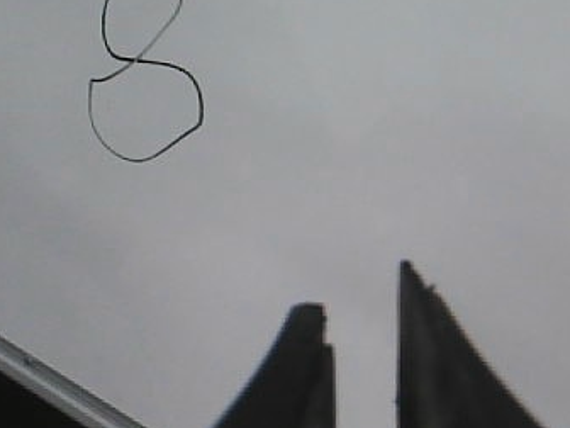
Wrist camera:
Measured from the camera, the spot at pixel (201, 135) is 0.449 m away.
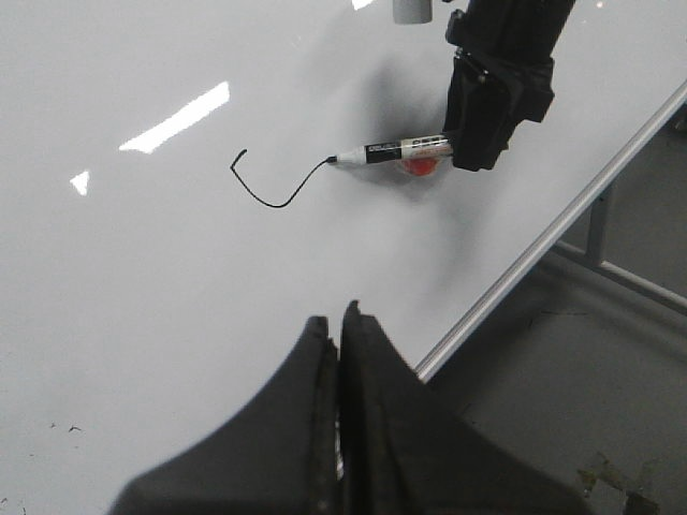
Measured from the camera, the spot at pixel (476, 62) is 0.353 m away.
